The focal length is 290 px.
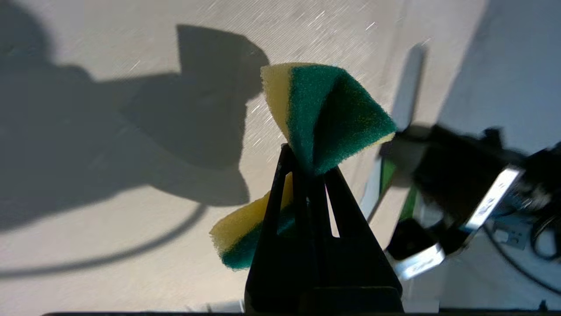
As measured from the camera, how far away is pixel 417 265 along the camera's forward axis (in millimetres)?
242
